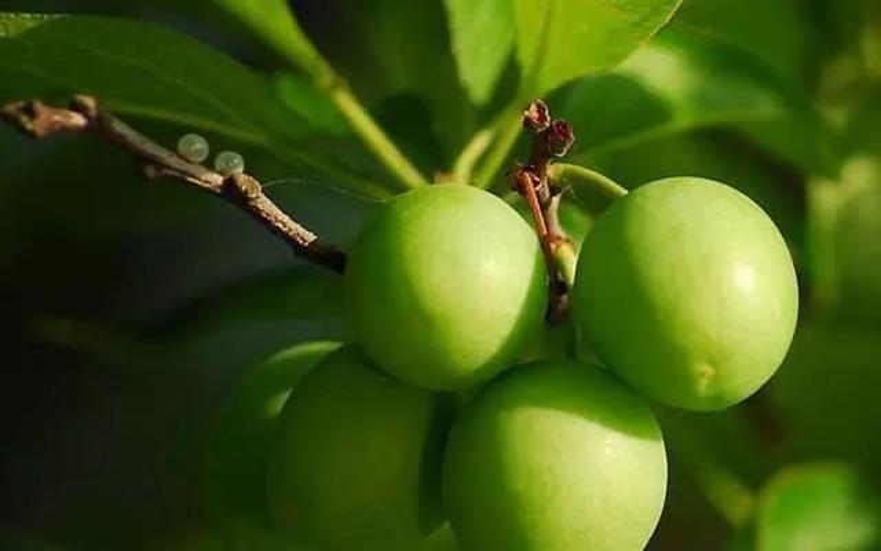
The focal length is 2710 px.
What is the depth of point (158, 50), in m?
0.389
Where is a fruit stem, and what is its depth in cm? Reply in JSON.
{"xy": [584, 179], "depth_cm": 36.3}
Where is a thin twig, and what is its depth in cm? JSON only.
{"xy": [548, 201], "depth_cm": 35.6}
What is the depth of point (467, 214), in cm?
33.7
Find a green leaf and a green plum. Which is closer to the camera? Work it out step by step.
Green leaf: pixel (693, 101), depth ~ 43.2 cm
Green plum: pixel (686, 294), depth ~ 33.2 cm
Depths: 33.2 < 43.2
Closer: green plum
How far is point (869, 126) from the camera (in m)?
0.524
